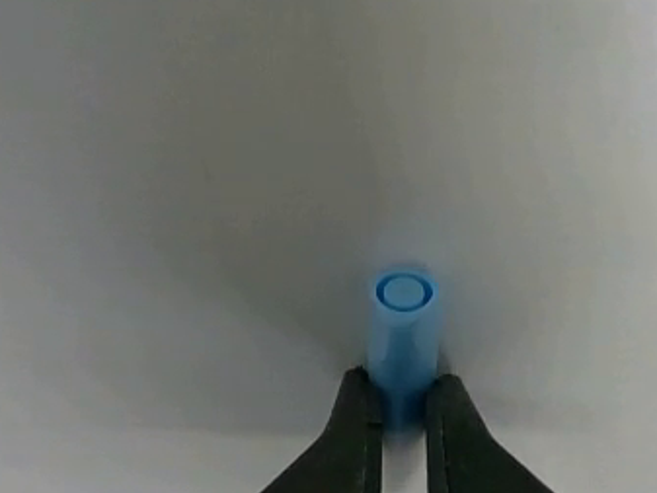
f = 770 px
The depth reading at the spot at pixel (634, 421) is 5.8 in.
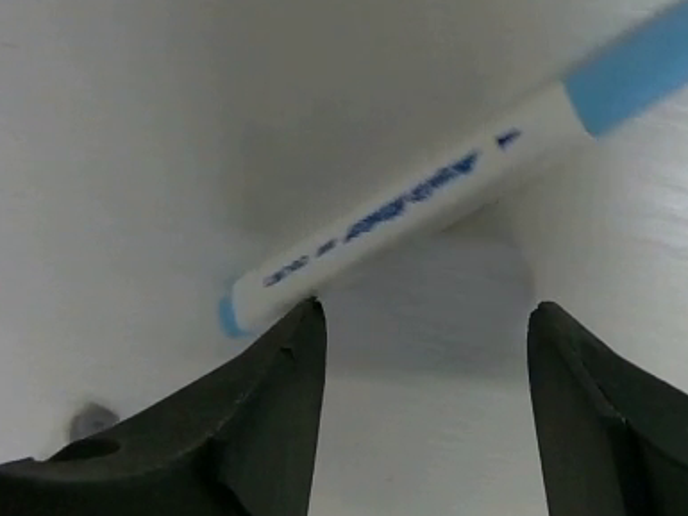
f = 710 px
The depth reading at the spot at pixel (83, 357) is 7.6 in.
